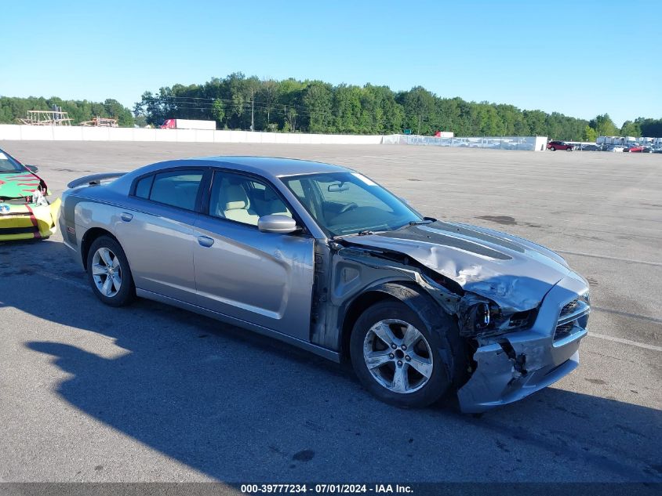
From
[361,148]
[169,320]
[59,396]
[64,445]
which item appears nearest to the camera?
[64,445]

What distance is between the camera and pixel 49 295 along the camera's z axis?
6.12 meters

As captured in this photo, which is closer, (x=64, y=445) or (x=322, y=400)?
(x=64, y=445)

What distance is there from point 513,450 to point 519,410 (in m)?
0.57

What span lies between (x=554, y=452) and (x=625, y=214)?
1326cm

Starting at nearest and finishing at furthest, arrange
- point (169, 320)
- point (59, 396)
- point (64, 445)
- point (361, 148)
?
point (64, 445) → point (59, 396) → point (169, 320) → point (361, 148)

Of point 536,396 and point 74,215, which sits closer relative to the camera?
point 536,396

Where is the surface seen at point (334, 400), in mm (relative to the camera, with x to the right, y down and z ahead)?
(24, 1033, 3904)

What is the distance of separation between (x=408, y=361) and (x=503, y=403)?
0.64 m

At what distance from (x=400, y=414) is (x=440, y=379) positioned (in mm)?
380

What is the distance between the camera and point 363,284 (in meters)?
3.88

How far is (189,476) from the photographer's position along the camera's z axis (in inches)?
119

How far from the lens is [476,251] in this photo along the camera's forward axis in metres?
4.13

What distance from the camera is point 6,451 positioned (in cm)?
319

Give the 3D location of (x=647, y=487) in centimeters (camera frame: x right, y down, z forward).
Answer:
(166, 126, 302)

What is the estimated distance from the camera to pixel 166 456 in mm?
3183

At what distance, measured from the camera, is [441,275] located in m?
3.68

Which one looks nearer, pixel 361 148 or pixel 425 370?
pixel 425 370

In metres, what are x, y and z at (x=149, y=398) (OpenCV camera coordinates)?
(-1.21, 1.01, 3.84)

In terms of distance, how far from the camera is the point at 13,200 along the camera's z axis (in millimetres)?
8153

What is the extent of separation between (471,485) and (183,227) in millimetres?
3118

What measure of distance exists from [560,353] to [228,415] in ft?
7.09

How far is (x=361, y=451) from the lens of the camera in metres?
3.28
